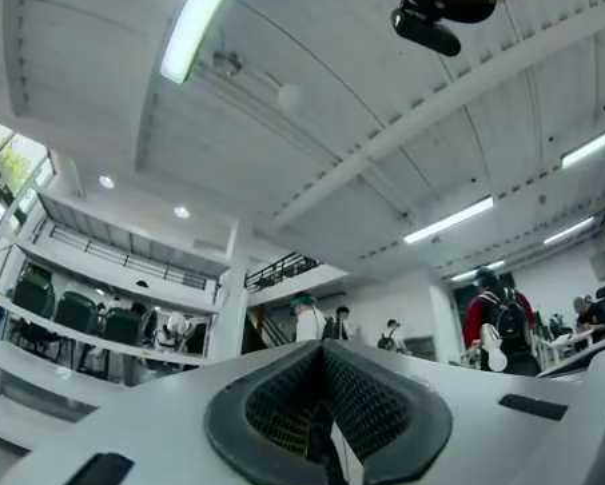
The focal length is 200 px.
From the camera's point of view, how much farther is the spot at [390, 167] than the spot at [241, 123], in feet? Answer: The spot at [390, 167] is more remote from the camera than the spot at [241, 123] by 1.1 feet.
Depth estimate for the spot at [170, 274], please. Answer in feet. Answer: The distance between the lens and the spot at [170, 274] is 22.0 feet.
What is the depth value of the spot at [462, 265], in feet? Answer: The camera is separated from the spot at [462, 265] by 13.2 feet.
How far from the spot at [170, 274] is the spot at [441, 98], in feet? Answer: The real-world distance between the spot at [441, 98] and the spot at [170, 274] is approximately 27.5 feet.
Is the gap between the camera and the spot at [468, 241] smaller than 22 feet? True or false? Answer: True.
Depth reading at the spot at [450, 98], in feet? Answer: The distance between the lens and the spot at [450, 98] is 3.8 feet.
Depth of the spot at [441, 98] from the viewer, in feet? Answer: The range from the camera to the spot at [441, 98] is 4.0 feet.
